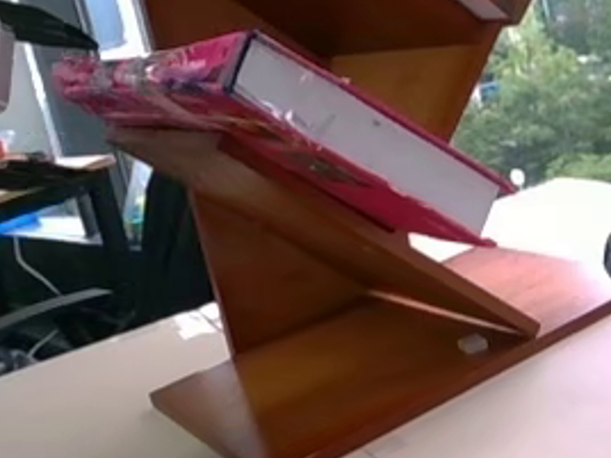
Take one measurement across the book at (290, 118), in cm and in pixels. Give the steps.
Actual span ≈ 16.9 cm
Edge pixels: (135, 59), (497, 197)
Apparent span = √((497 − 135)² + (197 − 59)²) = 387 px
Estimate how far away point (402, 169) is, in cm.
37.5
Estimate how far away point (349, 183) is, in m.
0.398
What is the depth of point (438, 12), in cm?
47.1
